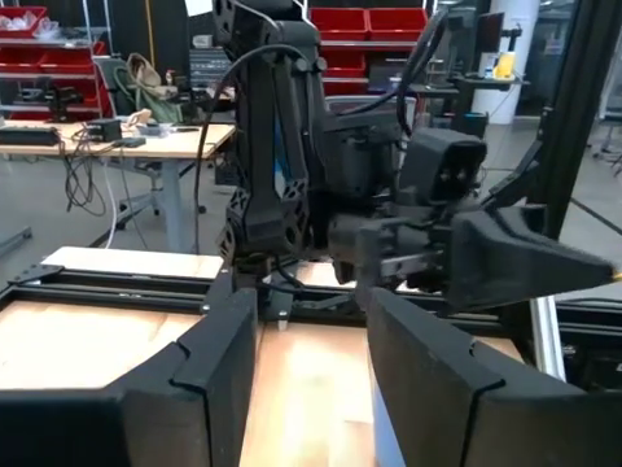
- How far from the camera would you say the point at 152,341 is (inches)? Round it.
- The camera is 21in from the point at 152,341.
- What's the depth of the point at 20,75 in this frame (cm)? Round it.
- About 398cm from the camera.
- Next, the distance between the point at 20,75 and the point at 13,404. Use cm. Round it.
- About 516cm, straight-line.
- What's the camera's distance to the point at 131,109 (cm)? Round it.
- 280cm from the camera.
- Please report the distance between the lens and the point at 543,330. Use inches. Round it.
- Approximately 20in.
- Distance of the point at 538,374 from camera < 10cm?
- yes
